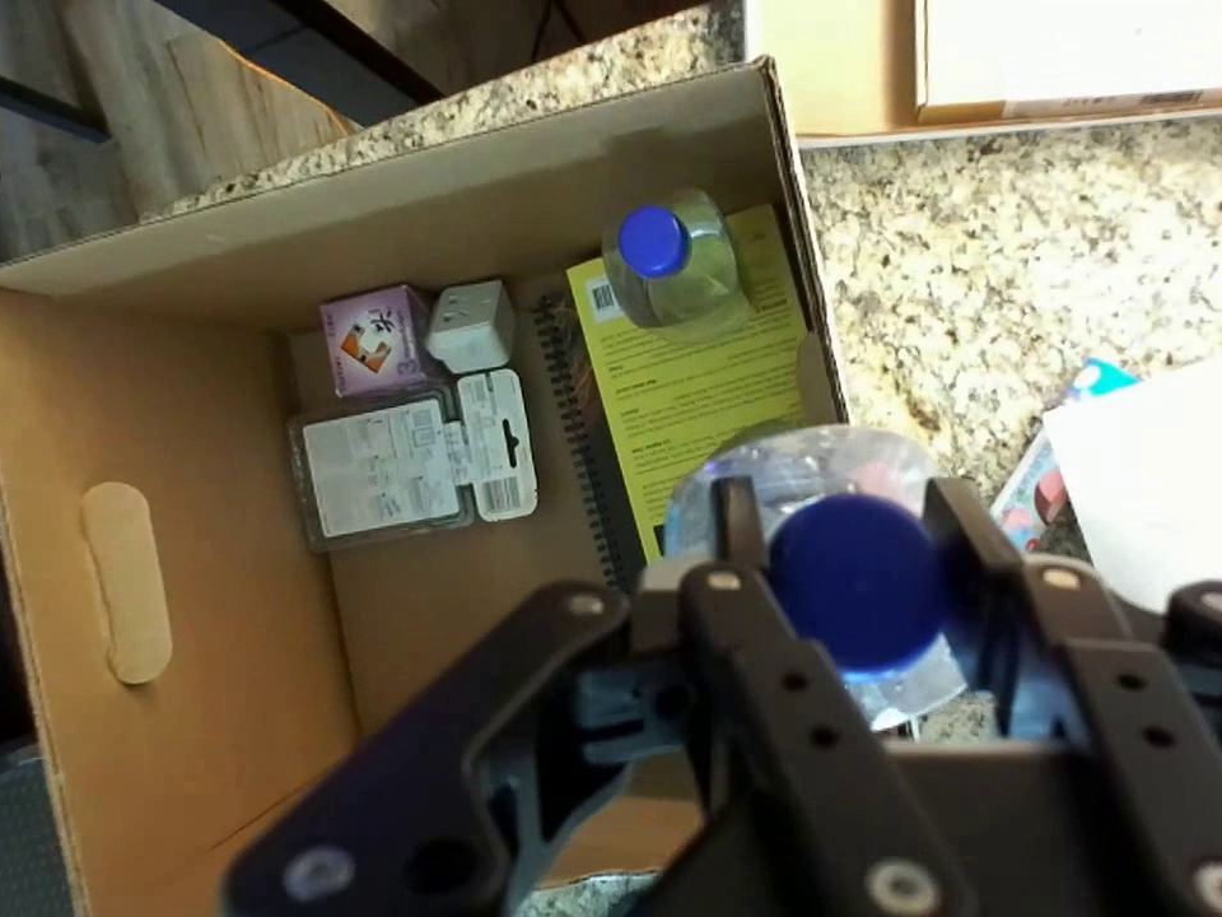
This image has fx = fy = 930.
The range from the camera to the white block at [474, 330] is 0.593 m.
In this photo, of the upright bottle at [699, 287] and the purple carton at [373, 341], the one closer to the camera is the upright bottle.
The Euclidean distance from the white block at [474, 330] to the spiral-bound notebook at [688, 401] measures 0.143 m.
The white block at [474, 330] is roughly 0.058 m across.
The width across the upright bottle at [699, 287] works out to 0.063 m.
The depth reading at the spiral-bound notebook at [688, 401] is 0.591 m.
